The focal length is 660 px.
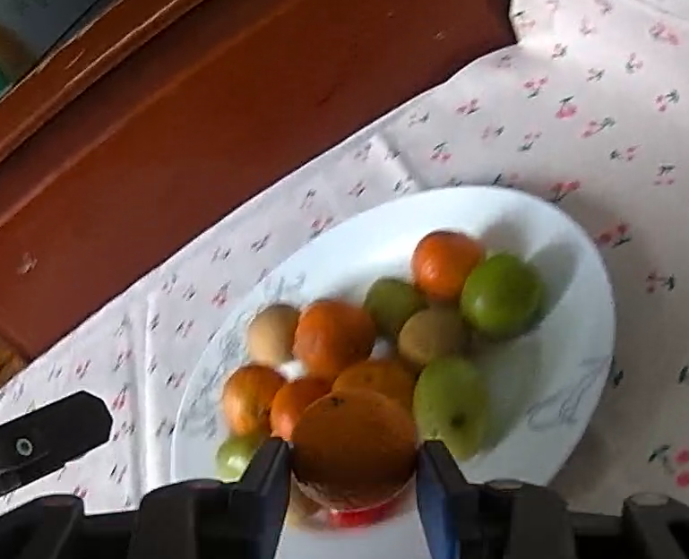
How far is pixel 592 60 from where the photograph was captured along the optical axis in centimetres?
35.4

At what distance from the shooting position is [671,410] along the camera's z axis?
0.20 meters

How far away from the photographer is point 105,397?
39.8 centimetres

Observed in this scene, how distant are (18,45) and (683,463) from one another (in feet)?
1.38

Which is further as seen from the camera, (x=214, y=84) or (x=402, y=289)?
(x=214, y=84)

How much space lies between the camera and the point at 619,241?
0.27 m

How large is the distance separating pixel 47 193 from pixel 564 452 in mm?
358

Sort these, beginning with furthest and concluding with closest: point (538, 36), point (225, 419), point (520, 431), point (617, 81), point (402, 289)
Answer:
1. point (538, 36)
2. point (617, 81)
3. point (225, 419)
4. point (402, 289)
5. point (520, 431)

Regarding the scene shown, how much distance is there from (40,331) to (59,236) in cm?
8.4

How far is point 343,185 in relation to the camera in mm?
412

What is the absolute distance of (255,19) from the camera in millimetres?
380

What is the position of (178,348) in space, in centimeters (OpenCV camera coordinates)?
(-9.8, 4.1, 38.6)

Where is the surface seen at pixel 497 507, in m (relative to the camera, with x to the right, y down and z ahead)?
(0.023, 0.035, 0.096)

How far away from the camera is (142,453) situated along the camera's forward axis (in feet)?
1.11

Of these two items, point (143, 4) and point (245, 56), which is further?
point (245, 56)

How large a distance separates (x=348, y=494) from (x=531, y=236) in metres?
0.18

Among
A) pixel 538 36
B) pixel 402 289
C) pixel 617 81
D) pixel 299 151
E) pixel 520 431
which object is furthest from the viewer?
pixel 299 151

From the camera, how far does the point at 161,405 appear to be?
1.170ft

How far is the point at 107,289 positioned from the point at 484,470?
33.1 cm

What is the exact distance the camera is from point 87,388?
41.6 cm

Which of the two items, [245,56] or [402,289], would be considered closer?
[402,289]

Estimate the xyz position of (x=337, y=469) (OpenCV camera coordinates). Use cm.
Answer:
(-0.2, 3.9, 13.4)

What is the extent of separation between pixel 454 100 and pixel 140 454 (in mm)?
283
